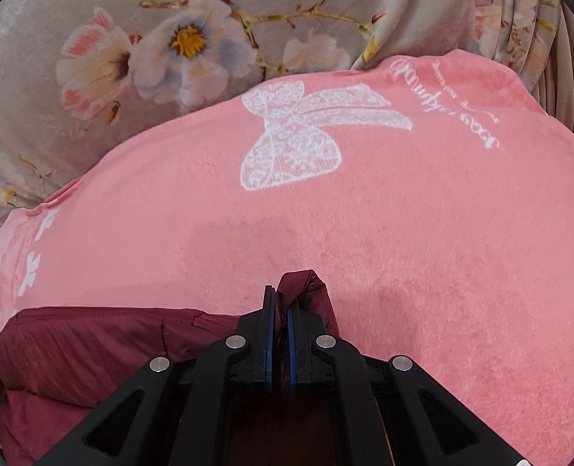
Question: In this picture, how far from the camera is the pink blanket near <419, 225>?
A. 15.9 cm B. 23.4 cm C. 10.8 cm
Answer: A

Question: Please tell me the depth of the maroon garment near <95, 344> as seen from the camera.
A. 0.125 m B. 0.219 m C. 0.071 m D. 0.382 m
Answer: A

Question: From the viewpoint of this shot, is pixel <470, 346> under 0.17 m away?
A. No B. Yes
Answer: B

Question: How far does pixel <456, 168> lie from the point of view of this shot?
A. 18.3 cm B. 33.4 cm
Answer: A

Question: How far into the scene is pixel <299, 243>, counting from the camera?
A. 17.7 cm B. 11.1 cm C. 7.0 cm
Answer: A

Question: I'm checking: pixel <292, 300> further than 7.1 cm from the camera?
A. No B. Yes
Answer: B

